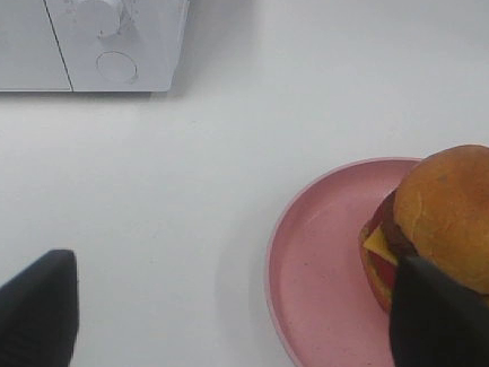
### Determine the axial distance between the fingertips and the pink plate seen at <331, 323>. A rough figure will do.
20 cm

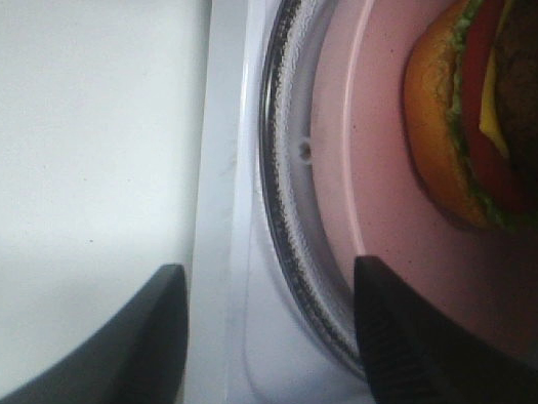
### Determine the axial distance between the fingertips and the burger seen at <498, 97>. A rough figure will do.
9 cm

